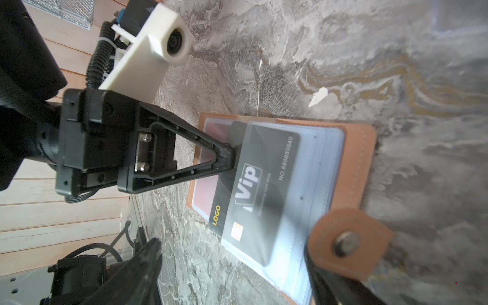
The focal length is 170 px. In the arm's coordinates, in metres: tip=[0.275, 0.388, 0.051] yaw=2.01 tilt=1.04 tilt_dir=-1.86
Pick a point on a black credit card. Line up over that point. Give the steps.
Black credit card: pixel (264, 184)
Going straight down, the gripper lands at: (267, 237)
Error right in the image ≈ -0.001 m
Error up in the image ≈ 0.033 m
Image right, in the arm's axes = (cos(yaw), sin(yaw)) = (cos(2.01), sin(2.01)) = (-0.425, 0.905)
Image up, in the arm's axes = (-sin(yaw), cos(yaw)) = (-0.905, -0.425)
Move = error right · image right + error up · image up = -0.001 · (-0.425, 0.905) + 0.033 · (-0.905, -0.425) = (-0.029, -0.015) m
Target = tip + move = (0.275, 0.388) + (-0.029, -0.015) = (0.246, 0.373) m
Length of the move = √((-0.029)² + (-0.015)²) = 0.033 m
Lined up before moving (within 0.02 m)? 0.033 ≥ 0.02, so no
